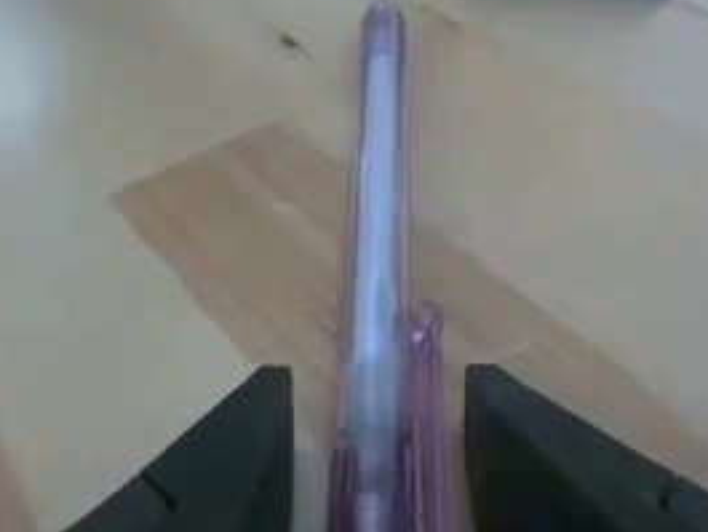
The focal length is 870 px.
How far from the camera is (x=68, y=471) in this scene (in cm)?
11.0

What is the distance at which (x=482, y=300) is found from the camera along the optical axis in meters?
0.131

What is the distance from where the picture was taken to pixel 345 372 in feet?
0.386

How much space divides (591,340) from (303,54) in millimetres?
91

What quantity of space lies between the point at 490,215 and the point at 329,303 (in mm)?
32

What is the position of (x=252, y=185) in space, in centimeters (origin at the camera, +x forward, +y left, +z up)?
(15.2, 1.8, 1.4)

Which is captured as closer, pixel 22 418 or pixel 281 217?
pixel 22 418

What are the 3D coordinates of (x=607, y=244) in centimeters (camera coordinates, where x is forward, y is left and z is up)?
(13.9, -3.9, 0.3)

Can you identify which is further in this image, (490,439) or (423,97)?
(423,97)

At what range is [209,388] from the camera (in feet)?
0.393

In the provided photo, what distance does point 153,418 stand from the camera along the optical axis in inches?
4.59

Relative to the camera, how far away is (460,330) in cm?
12.6

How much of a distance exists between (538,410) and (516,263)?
0.153 ft

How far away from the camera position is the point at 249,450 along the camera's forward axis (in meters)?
0.081

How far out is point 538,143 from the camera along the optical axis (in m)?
0.158

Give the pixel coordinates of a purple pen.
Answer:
(375,311)

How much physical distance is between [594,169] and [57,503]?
0.101 metres
